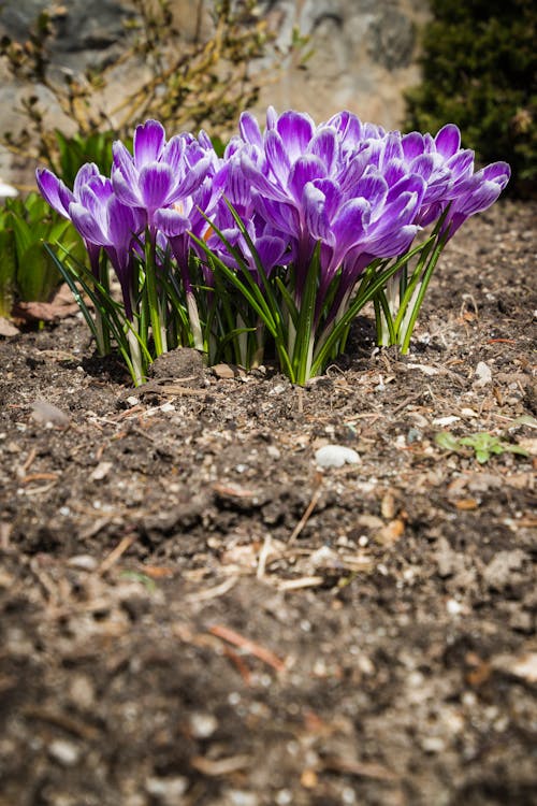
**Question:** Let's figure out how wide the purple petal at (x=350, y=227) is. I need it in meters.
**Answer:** ~0.016 meters

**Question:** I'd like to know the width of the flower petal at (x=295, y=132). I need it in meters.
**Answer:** ~0.017 meters

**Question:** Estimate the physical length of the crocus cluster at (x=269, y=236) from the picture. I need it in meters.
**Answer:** ~0.233 meters

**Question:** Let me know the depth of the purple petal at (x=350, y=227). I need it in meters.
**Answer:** ~0.537 meters

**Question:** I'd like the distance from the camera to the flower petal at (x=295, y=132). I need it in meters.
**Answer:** ~0.542 meters

